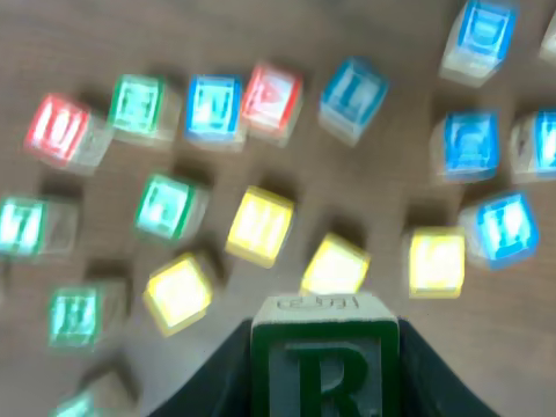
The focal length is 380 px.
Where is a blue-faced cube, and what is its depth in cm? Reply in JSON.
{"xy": [214, 131], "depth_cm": 22.2}
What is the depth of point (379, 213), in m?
0.248
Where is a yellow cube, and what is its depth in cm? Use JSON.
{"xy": [261, 226], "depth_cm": 21.8}
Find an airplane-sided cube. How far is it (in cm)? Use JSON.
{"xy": [324, 336], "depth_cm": 7.7}
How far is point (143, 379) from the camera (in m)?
0.246
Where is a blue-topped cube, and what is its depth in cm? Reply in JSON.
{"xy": [505, 221], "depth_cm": 21.6}
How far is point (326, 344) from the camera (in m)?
0.077
